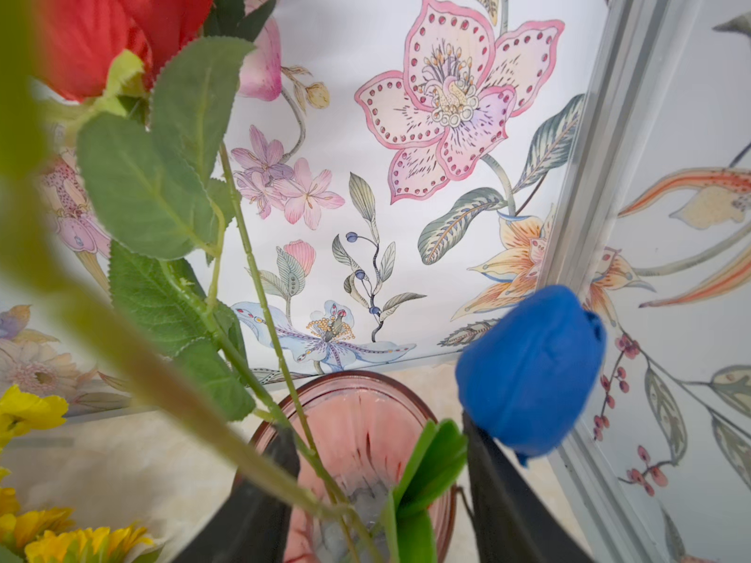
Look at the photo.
[request] Does reaching the ruffled yellow flower @ <105, 540> mean moving the hand left or right?
[reply] To grasp the ruffled yellow flower @ <105, 540>, the jaws have to slide left.
[request] Exercise: find the lateral displacement from the fingertips to the yellow pompom flower @ <27, 413>. (Unit: cm)
[reply] The side-to-side move that centers the gripper on the yellow pompom flower @ <27, 413> is 35.3 cm to the left.
[request] In this picture, how far from the camera is the ruffled yellow flower @ <105, 540>, in cm?
[reply] From the lens, the ruffled yellow flower @ <105, 540> is about 26.9 cm away.
[request] wrist view, how much up or down to line the jaws with the ruffled yellow flower @ <105, 540>, in cm?
[reply] In the tool frame, the up-or-down offset from the tool line to the ruffled yellow flower @ <105, 540> is 22.6 cm down.
[request] How far forward until the jaws are level with the yellow pompom flower @ <27, 413>, in cm?
[reply] The yellow pompom flower @ <27, 413> lies ahead of the gripper tips, along the gripper axis, by 15.4 cm.
